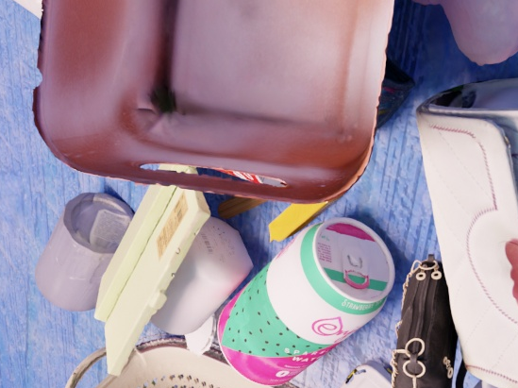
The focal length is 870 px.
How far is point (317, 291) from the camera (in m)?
0.675
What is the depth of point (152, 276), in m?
0.747
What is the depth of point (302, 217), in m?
0.708
